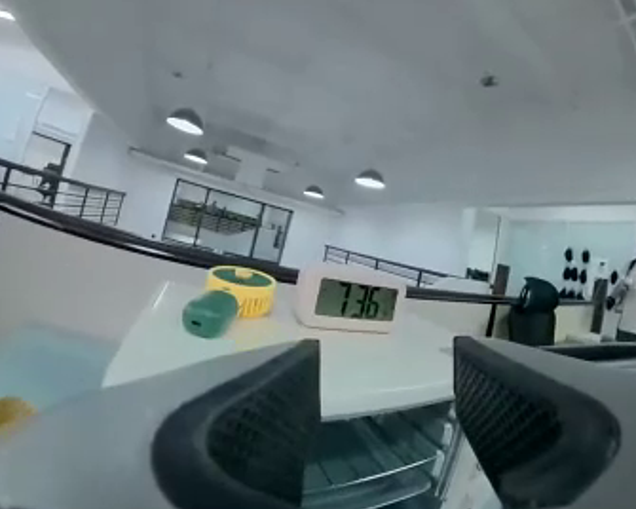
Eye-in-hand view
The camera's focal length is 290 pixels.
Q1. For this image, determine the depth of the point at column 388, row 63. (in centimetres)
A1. Roughly 305.1 centimetres from the viewpoint.

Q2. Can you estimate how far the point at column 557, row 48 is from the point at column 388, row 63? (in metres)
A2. Around 2.064 metres, point to point.

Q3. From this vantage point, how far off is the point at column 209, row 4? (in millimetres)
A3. 2668 millimetres or so.

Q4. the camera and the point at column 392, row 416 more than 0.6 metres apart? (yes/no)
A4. no

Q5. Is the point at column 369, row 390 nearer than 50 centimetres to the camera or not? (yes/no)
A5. yes

